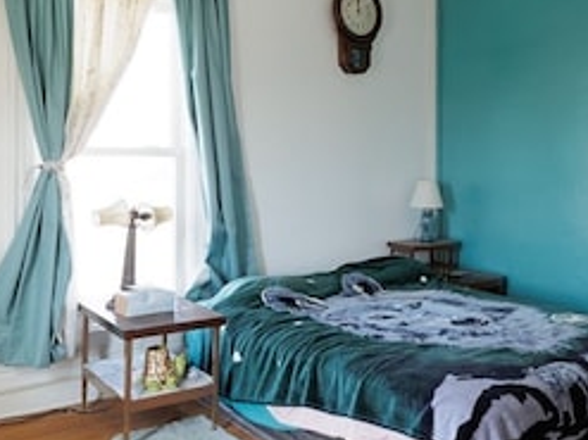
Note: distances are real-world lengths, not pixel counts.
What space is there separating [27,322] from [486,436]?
2226mm

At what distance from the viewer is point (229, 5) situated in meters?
4.08

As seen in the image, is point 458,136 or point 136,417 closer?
point 136,417

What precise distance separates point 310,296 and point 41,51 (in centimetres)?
183

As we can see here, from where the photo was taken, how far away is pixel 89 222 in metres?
3.73

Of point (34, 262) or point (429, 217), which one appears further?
point (429, 217)

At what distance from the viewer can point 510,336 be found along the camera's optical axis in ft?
10.0

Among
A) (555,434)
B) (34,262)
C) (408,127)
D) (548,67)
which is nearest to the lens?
(555,434)

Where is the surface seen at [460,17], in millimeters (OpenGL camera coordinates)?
(1226, 1481, -4837)

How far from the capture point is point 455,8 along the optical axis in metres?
4.87

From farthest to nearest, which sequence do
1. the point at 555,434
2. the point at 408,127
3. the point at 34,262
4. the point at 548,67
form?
the point at 408,127 > the point at 548,67 > the point at 34,262 > the point at 555,434

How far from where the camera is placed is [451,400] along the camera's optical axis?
239 centimetres

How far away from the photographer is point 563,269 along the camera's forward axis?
4.23 metres

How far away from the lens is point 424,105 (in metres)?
5.06

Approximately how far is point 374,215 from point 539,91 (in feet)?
4.58

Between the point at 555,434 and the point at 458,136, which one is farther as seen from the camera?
the point at 458,136

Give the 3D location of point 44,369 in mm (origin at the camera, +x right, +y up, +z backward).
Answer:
(-1197, -713, -3640)

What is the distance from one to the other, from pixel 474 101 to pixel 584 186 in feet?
3.47

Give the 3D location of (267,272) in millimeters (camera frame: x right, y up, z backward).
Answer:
(-136, -304, -4356)

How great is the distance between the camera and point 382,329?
3.23 metres

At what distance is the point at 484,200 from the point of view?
474 centimetres

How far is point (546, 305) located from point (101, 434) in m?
2.40

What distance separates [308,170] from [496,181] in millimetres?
1296
